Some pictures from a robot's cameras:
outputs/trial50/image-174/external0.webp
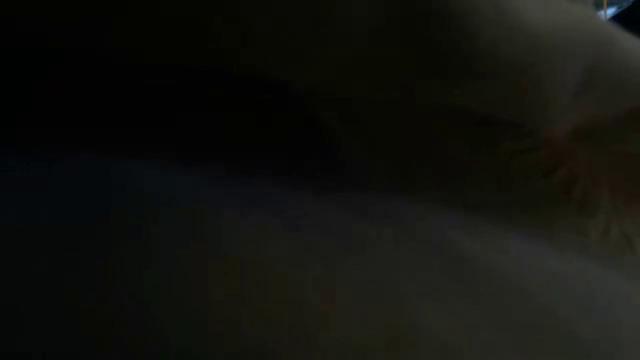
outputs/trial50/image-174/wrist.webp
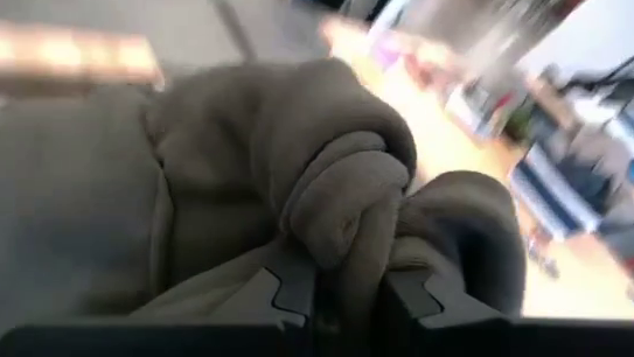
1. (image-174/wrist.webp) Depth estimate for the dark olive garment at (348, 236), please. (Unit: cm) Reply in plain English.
Relative to the camera, the dark olive garment at (348, 236) sits at a depth of 8.7 cm.
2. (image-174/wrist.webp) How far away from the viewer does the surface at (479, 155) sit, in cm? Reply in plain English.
Looking through the camera, the surface at (479, 155) is about 111.6 cm away.
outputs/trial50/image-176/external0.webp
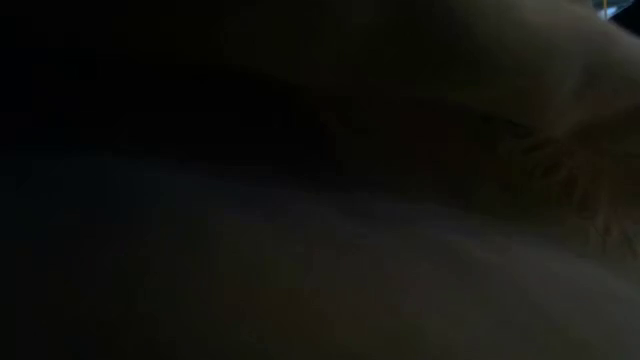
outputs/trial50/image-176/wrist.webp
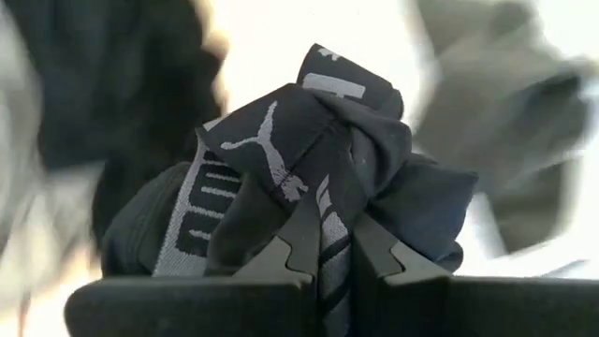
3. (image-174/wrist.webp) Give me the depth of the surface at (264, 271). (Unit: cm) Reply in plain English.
From the lens, the surface at (264, 271) is about 7.2 cm away.
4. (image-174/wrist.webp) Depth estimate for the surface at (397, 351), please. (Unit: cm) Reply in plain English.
The surface at (397, 351) is at a depth of 6.6 cm.
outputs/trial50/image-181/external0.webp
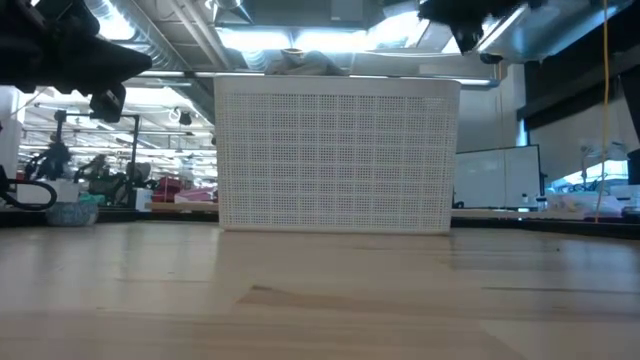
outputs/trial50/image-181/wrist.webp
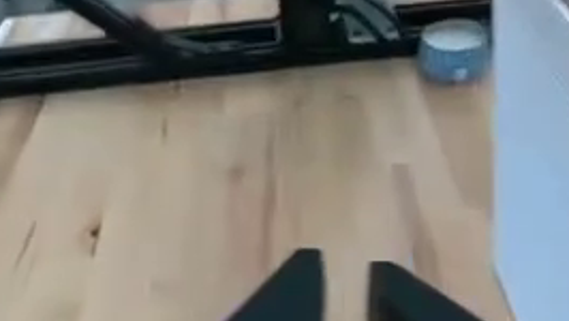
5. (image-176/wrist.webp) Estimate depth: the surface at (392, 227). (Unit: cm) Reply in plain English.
The depth at the surface at (392, 227) is 11.4 cm.
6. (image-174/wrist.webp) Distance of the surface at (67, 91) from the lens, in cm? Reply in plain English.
The camera sees the surface at (67, 91) at a depth of 58.1 cm.
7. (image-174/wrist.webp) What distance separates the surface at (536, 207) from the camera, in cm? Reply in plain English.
The depth at the surface at (536, 207) is 105.3 cm.
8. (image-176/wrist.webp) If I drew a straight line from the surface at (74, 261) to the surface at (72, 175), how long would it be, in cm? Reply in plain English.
The straight-line distance between the surface at (74, 261) and the surface at (72, 175) is 8.0 cm.
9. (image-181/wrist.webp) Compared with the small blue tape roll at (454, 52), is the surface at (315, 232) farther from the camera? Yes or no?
No.
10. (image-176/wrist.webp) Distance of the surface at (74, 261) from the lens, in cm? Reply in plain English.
The camera's distance to the surface at (74, 261) comes out to 28.0 cm.
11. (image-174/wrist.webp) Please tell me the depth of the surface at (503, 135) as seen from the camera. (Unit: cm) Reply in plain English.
The camera is separated from the surface at (503, 135) by 129.6 cm.
